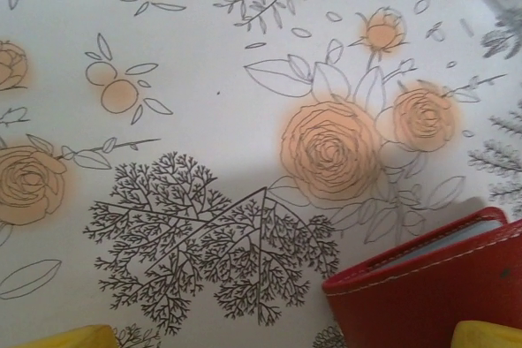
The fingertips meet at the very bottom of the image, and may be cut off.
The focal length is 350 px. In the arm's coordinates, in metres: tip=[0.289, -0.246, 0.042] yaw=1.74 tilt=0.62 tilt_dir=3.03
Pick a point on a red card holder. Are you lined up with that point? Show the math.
Red card holder: at (397, 313)
Spot straight below the gripper: (271, 321)
Error right in the image ≈ 0.031 m
Error up in the image ≈ 0.006 m
Image right, in the arm's axes = (cos(yaw), sin(yaw)) = (cos(1.74), sin(1.74)) = (-0.168, 0.986)
Image up, in the arm's axes = (-sin(yaw), cos(yaw)) = (-0.986, -0.168)
Move = error right · image right + error up · image up = 0.031 · (-0.168, 0.986) + 0.006 · (-0.986, -0.168) = (-0.011, 0.030) m
Target = tip + move = (0.289, -0.246) + (-0.011, 0.030) = (0.278, -0.216) m
Length of the move = √((-0.011)² + 0.030²) = 0.032 m
Lined up (within 0.02 m)? 0.032 ≥ 0.02, so no
